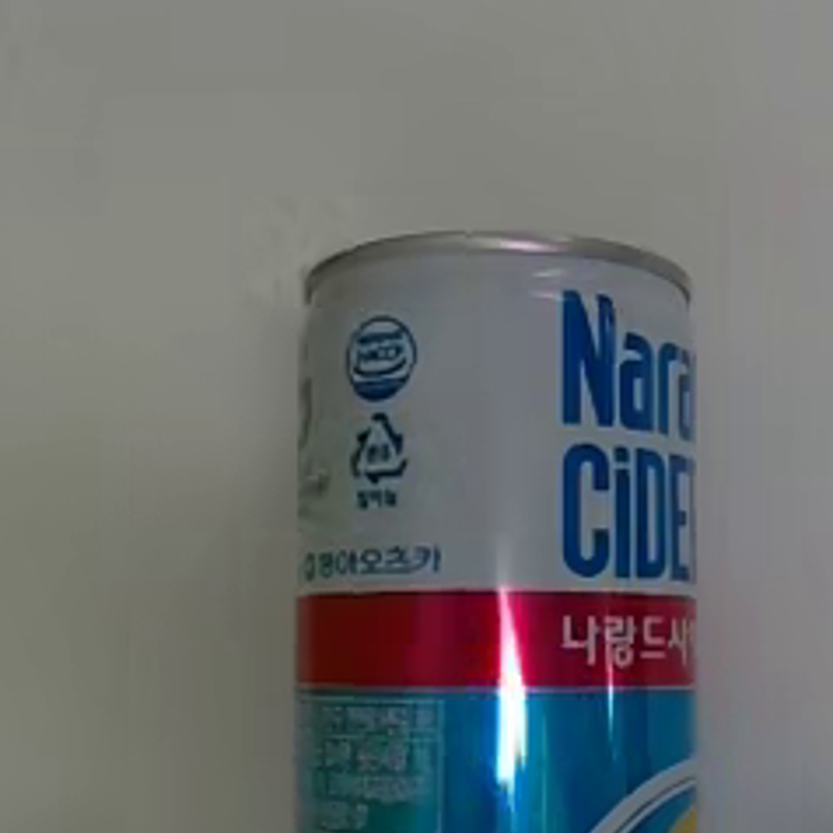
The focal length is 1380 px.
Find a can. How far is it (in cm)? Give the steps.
Pixel: (498, 813)
Edge pixels: (299, 806), (694, 806)
Size in the image = 694 − 299 = 395 px
Real size ≈ 4.8 cm
Depth = focal length × real size ÷ size in the image = 1380 × 4.8 ÷ 395 = 16.8 cm
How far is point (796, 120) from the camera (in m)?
0.203
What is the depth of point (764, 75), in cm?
20.5
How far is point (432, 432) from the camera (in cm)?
15.8
